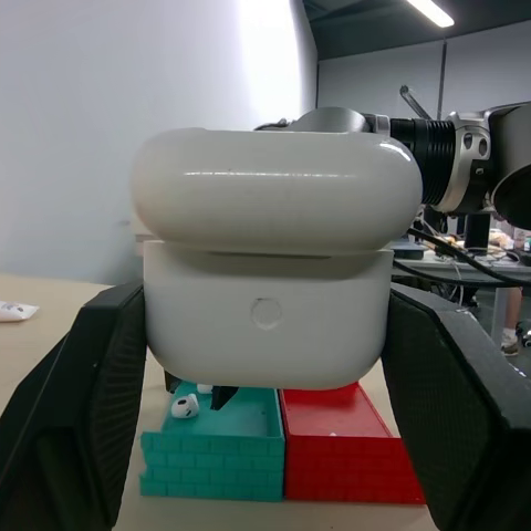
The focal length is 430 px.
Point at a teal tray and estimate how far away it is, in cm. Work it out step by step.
Position in the image: (225, 454)
Endpoints: (142, 438), (284, 444)
Span in the image = √((284 - 142)² + (444 - 438)²) = 142 px
Actual span ≈ 7.3 cm
Distance from the camera = focal length × actual span / span in the image = 430 × 7.3 / 142 = 22.1 cm
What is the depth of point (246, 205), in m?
0.073
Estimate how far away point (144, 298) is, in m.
0.093
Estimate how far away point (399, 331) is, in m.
0.085
